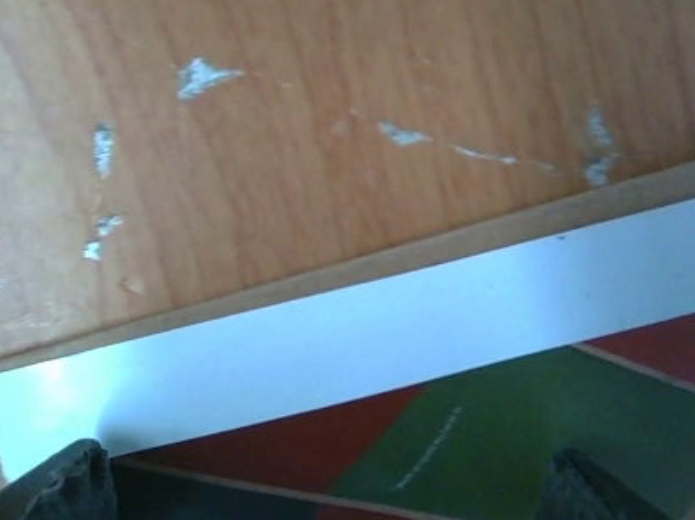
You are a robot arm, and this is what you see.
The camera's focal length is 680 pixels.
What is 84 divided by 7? 84 divided by 7 is 12.
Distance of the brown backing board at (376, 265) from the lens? 100 millimetres
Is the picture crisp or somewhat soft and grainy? The picture is somewhat soft and grainy.
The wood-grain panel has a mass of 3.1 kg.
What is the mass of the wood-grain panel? The wood-grain panel has a mass of 3.1 kg.
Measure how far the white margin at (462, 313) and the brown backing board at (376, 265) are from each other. 14 millimetres
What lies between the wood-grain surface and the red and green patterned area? A plain white strip lies between them.
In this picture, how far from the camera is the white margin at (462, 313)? 99 millimetres
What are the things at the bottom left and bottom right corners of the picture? They are the dark tips of the gripper's fingers.
